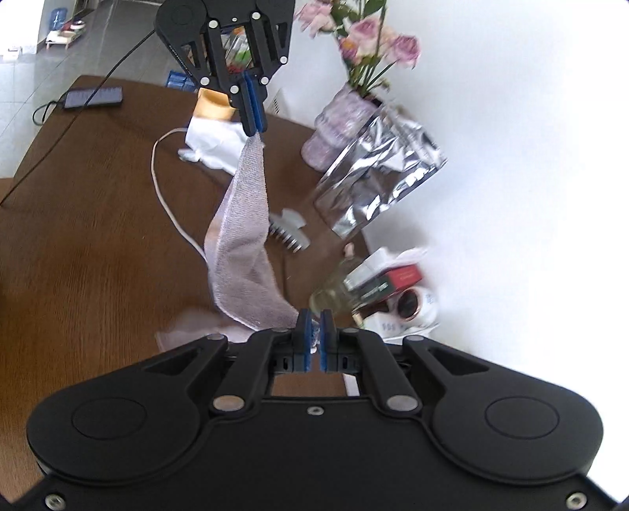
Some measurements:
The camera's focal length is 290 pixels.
what's the real distance pixel (358, 151) to pixel (427, 208)
Answer in a sentence.
=> Pixel (427, 208) lies at a distance from pixel (358, 151) of about 19 centimetres.
is there a foil bag here
=> yes
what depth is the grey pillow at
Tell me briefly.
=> This photo doesn't show any grey pillow.
